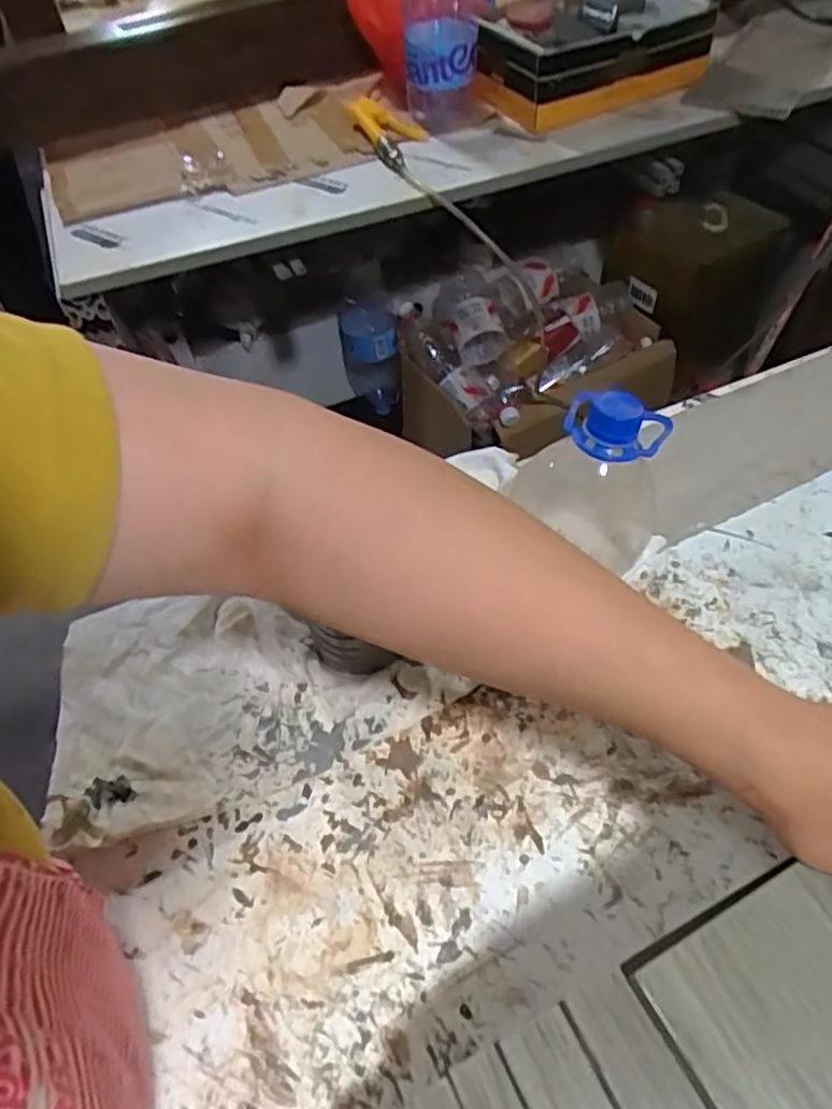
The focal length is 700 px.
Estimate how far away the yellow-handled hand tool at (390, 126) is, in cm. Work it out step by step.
Edge pixels: (360, 96), (424, 141)
Physical span parallel to the image plane ≈ 11.6 cm
Apparent span = √((424 - 360)² + (141 - 96)²) = 78 px
Distance from the camera = focal length × physical span / apparent span = 700 × 11.6 / 78 = 104.1 cm
